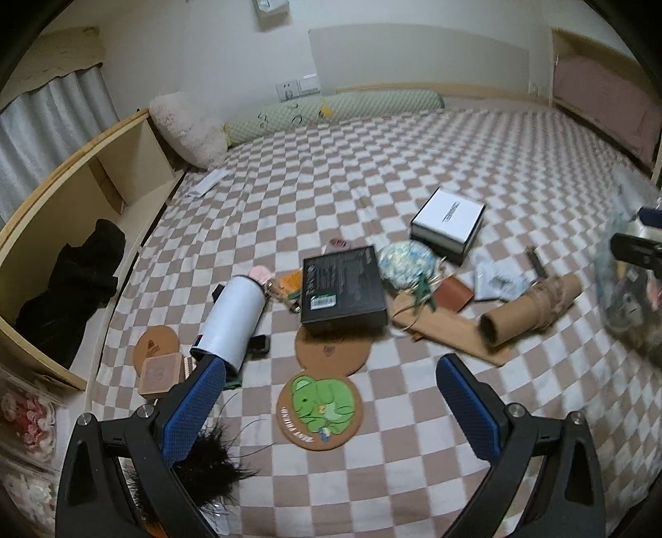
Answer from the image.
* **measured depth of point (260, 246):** 0.45 m.
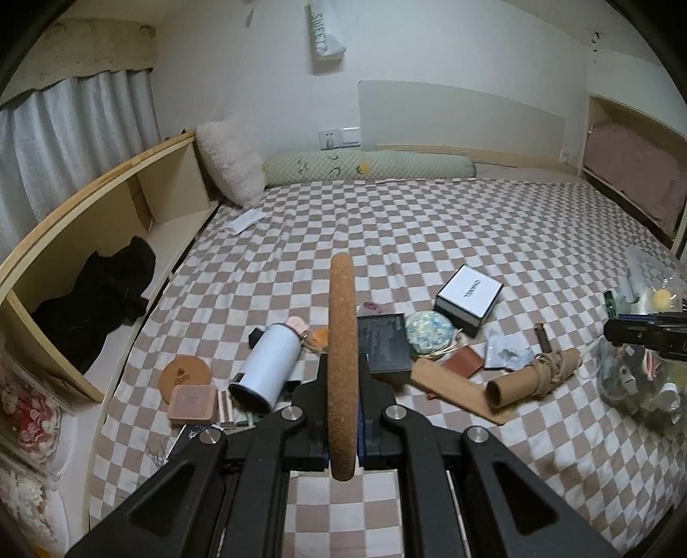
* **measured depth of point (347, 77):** 0.78 m.
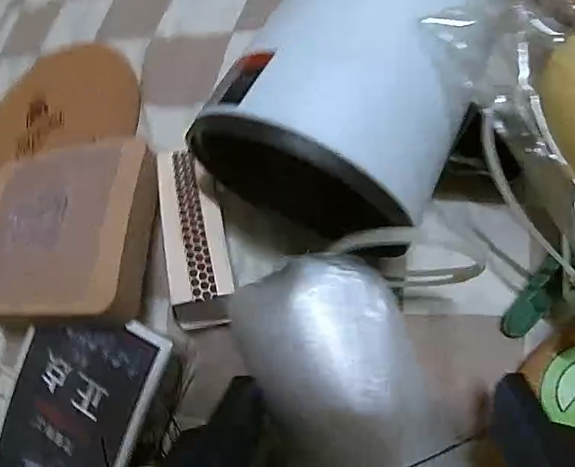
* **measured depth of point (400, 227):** 0.11 m.
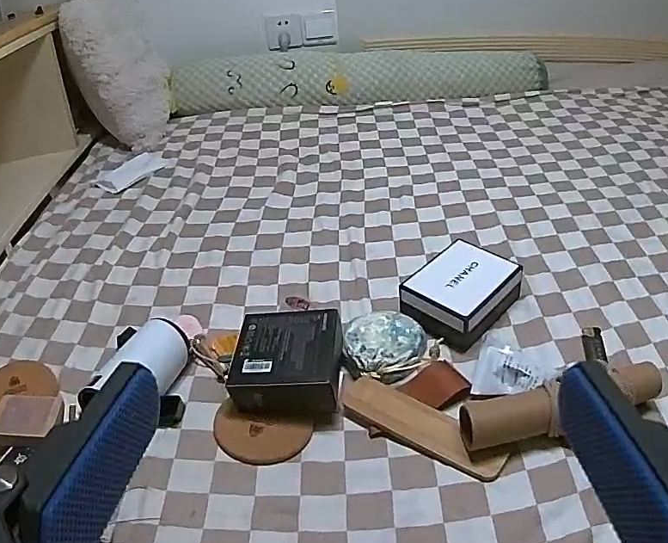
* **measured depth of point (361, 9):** 1.16 m.
